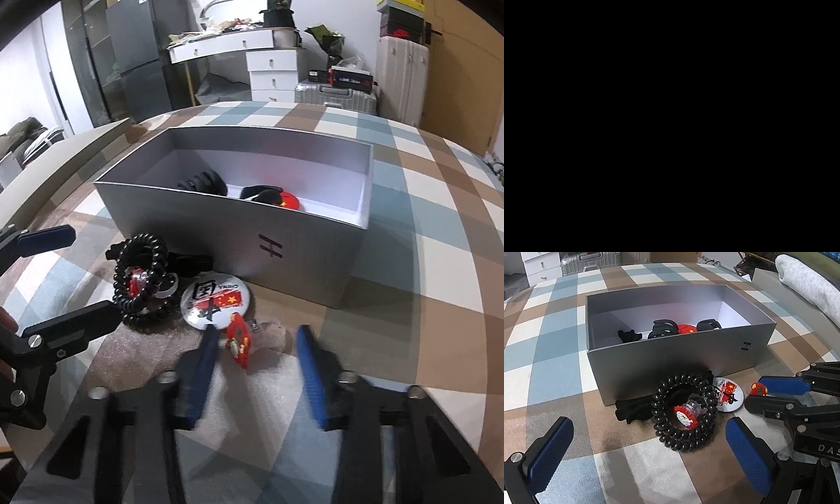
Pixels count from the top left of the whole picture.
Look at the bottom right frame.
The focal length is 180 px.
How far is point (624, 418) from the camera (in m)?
0.13
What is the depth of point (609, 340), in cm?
20.8
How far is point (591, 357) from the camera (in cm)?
11.1
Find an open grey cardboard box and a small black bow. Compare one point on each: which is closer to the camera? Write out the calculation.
Open grey cardboard box: at (677, 356), depth ≈ 13.4 cm
Small black bow: at (630, 336), depth ≈ 20.5 cm
Compare the depths: 13.4 < 20.5
Closer: open grey cardboard box
